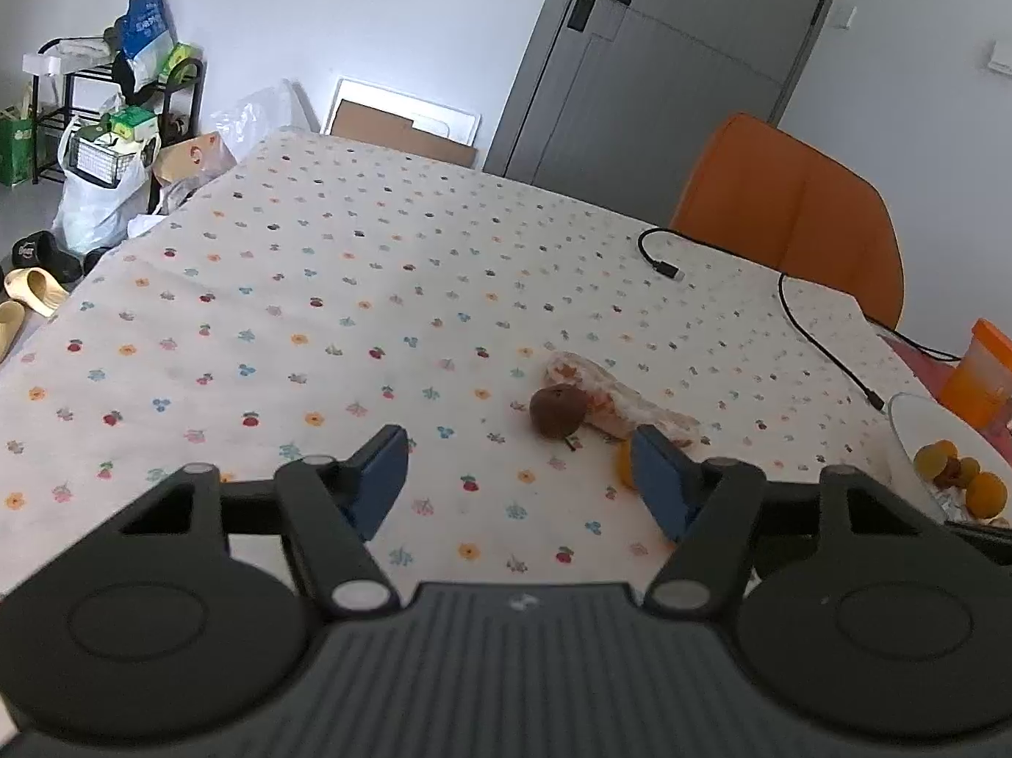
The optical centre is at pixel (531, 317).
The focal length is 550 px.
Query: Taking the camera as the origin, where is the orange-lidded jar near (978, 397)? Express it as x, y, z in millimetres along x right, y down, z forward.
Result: 507, 102, 449
